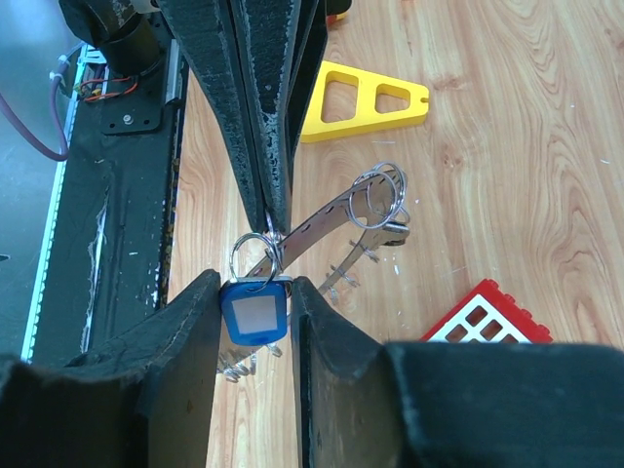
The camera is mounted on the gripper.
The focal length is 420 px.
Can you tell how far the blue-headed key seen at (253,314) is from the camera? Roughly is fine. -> 14 centimeters, roughly.
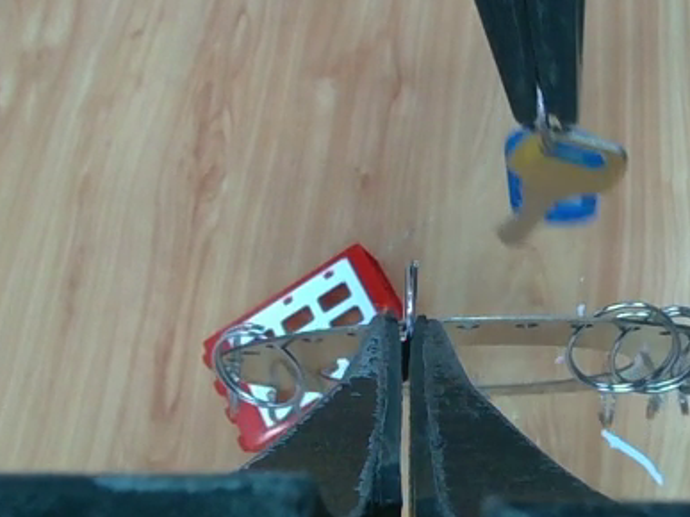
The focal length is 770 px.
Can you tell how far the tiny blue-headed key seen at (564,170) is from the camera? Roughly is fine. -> 16 centimeters, roughly.
